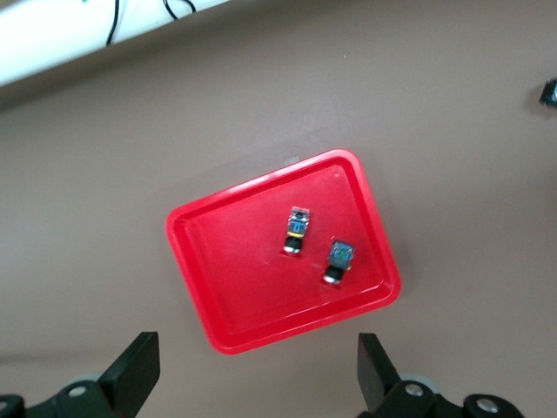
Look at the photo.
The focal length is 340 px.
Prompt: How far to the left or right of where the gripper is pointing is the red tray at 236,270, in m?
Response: 0.067 metres left

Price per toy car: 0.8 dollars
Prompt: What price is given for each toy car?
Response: The price given is 0.8 dollars per toy car.

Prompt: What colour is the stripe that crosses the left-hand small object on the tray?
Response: The stripe is yellow.

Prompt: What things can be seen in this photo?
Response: A red tray, two small toy-car-like objects, black gripper fingers, dark cables and a small dark object at the edge

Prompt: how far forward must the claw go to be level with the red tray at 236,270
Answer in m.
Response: 0.407 metres

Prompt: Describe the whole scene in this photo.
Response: A red tray with rounded corners sits at an angle on a plain grey-brown surface, with two small objects that look like toy cars inside it. Black gripper fingers reach in from the bottom corners. A bright white area with dark cables shows at the top left, and part of a small dark object is at the right edge.

